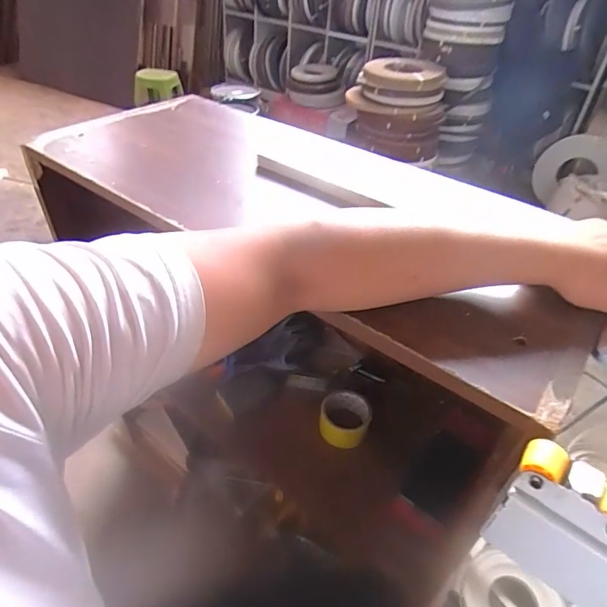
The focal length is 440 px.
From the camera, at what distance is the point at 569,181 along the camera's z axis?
2.27m

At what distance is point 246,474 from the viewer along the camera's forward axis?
80.2 cm

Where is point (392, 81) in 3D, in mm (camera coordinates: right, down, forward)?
(433, -1085, 2146)

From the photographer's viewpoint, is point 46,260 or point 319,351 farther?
point 319,351

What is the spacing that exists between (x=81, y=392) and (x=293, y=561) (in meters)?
0.59

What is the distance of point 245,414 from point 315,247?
1.853 feet

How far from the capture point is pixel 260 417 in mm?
833

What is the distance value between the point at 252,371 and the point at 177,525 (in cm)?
29.7

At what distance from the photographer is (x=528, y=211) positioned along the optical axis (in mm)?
592

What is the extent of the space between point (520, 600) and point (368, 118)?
2.09 meters

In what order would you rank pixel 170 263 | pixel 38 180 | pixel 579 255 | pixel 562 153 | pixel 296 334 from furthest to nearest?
1. pixel 562 153
2. pixel 296 334
3. pixel 38 180
4. pixel 579 255
5. pixel 170 263

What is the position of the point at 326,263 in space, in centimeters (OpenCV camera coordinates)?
(1.8, -3.2, 34.7)

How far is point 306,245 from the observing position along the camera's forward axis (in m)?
0.34

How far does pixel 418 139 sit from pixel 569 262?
2086mm

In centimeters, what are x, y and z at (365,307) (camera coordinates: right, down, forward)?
(5.7, 0.4, 40.7)

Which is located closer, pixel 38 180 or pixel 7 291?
pixel 7 291

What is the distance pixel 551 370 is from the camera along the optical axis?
37.1 cm

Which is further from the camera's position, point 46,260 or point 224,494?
point 224,494

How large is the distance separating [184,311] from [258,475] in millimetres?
595

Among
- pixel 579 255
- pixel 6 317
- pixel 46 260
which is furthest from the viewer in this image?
pixel 579 255

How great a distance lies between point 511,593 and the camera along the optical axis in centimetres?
102.6

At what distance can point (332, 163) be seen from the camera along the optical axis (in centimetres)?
72.7

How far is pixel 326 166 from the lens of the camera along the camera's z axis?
732mm
